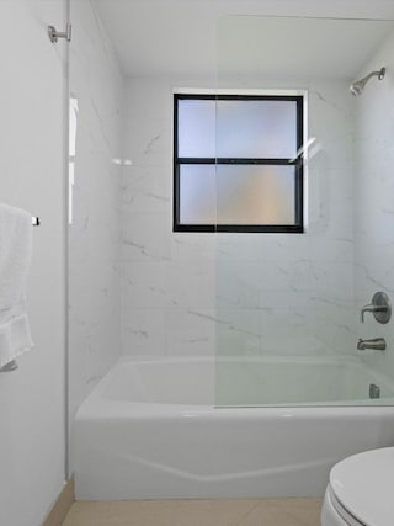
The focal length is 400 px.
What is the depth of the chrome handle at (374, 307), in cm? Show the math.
Endpoints: (381, 291), (382, 324)
True span ≈ 16.1 cm
Span in the image = √((382 − 381)² + (324 − 291)²) = 33 px
Depth = focal length × true span / span in the image = 400 × 16.1 / 33 = 195.2 cm
